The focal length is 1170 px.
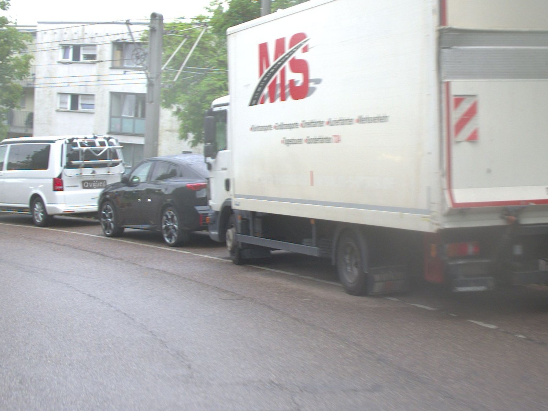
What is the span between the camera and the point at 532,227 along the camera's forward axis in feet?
36.0

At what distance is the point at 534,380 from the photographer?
27.4 feet

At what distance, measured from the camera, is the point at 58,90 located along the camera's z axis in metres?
66.5

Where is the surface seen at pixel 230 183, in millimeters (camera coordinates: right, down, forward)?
(-646, -322, 17547)

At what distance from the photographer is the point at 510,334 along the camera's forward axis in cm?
1043

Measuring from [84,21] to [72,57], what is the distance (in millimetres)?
2203

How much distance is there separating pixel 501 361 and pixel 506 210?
2.19 metres

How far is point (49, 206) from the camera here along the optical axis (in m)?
25.7

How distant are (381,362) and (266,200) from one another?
6.63 meters

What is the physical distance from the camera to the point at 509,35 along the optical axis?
11034 mm

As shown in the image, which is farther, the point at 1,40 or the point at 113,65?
the point at 113,65

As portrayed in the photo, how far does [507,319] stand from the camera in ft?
36.3

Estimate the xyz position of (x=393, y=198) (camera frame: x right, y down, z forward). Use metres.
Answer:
(1.21, -0.07, 11.92)

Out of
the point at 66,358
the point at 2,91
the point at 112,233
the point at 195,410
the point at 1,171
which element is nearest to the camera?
the point at 195,410

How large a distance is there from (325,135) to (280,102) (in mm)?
1575

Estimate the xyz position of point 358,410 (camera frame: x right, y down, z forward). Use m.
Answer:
(0.55, 1.31, 7.56)

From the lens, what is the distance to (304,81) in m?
14.1

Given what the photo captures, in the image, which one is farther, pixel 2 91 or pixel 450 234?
pixel 2 91

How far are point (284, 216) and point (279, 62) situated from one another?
2.48 metres

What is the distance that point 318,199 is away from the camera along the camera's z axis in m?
13.8

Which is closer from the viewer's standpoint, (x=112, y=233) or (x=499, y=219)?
(x=499, y=219)

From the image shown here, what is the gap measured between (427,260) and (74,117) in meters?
54.9

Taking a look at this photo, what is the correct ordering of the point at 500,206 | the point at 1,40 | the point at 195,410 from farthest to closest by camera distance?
the point at 1,40
the point at 500,206
the point at 195,410
